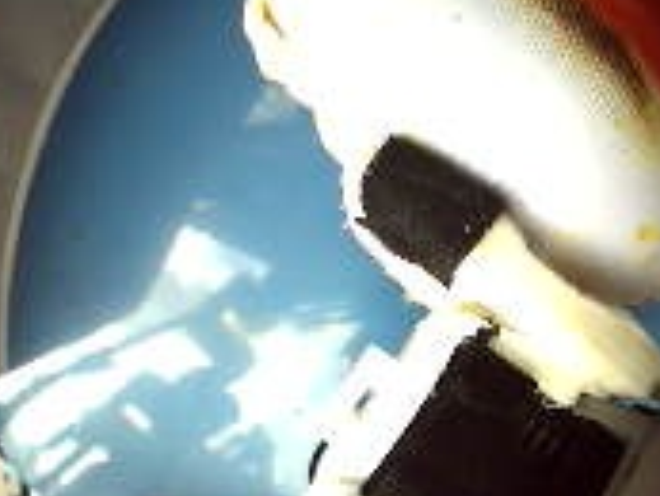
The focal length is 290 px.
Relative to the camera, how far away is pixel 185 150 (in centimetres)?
9.5

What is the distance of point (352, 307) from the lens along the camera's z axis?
92 mm

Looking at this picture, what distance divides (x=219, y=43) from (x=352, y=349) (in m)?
0.118

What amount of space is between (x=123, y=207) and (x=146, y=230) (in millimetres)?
15

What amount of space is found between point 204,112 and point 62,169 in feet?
0.264

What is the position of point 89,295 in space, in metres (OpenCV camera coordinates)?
(-0.108, 0.018, 0.105)

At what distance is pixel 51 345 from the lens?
11.2 centimetres

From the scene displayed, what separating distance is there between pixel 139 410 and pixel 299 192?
0.123 meters

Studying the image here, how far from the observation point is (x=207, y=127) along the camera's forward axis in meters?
0.093

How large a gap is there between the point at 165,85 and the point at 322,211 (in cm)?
7.8

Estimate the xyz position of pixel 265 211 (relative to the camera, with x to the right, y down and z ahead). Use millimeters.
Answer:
(-21, -12, 93)

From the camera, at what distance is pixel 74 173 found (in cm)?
10.1

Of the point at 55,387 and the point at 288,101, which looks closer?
the point at 288,101

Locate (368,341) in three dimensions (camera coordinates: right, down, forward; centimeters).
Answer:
(1.3, 3.0, 9.2)

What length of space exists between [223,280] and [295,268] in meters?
0.027

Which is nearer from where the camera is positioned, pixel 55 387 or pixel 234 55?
pixel 234 55

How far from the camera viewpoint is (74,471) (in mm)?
123

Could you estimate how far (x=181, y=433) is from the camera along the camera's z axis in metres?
0.104

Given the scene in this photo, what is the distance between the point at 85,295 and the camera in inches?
4.13

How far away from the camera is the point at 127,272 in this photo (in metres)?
0.101
